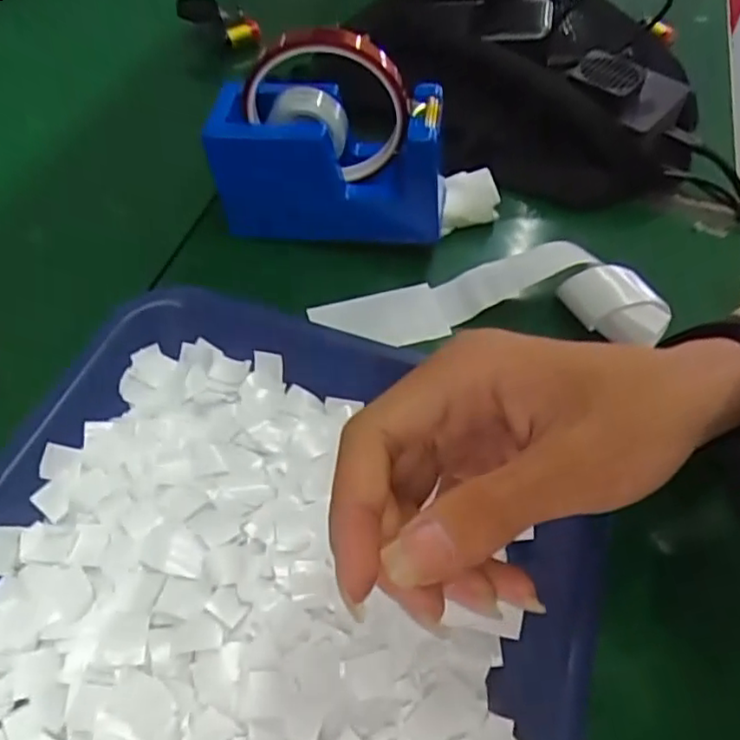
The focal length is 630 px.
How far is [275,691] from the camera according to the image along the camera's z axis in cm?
23.4

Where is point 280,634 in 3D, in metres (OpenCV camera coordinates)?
(-0.035, 0.103, 0.247)

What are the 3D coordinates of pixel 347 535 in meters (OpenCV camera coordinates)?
(-0.006, 0.044, 0.171)

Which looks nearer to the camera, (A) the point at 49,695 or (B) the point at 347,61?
(A) the point at 49,695

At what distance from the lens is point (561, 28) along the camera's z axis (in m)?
0.449

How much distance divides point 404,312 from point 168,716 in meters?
0.237

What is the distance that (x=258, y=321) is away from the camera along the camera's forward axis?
320mm

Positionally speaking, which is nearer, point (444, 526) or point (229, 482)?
point (444, 526)

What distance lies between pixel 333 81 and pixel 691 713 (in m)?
0.349

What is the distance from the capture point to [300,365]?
0.319 metres

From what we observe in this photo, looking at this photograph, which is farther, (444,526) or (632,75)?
(632,75)

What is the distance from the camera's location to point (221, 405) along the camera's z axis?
31.5cm

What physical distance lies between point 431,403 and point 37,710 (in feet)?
0.590

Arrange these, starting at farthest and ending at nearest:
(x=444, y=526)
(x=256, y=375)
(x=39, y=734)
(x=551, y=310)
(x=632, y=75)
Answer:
(x=632, y=75)
(x=551, y=310)
(x=256, y=375)
(x=39, y=734)
(x=444, y=526)

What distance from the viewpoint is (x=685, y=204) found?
0.457m

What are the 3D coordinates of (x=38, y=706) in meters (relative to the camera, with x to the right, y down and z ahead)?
(-0.118, 0.120, 0.226)

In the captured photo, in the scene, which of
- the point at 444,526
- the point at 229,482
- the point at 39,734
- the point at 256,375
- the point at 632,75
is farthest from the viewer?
the point at 632,75

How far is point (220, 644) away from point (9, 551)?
0.098 metres

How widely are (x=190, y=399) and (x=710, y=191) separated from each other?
380mm

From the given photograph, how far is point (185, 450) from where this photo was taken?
295mm

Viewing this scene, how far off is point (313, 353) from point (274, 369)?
23mm

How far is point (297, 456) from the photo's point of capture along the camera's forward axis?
0.302 meters

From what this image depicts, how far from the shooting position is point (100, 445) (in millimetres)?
293
